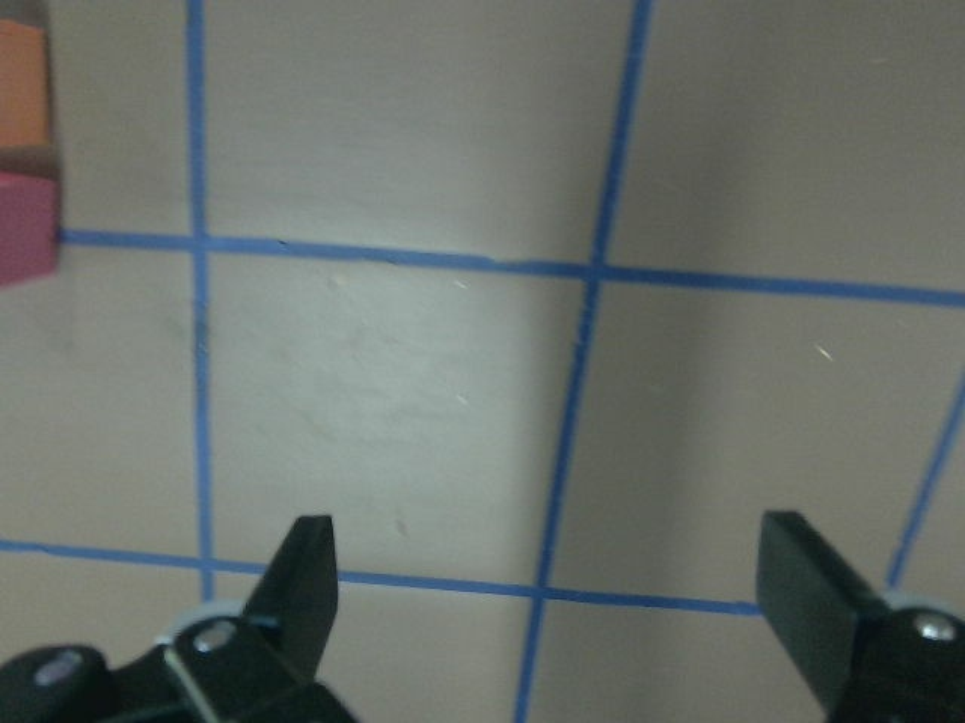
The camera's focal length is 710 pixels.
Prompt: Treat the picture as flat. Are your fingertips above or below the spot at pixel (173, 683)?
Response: above

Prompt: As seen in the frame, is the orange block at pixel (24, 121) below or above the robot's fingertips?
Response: above

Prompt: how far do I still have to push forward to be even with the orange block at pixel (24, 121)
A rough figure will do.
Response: 24 centimeters

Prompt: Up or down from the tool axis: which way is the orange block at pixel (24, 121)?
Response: up

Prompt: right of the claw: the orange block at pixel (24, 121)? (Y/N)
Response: N

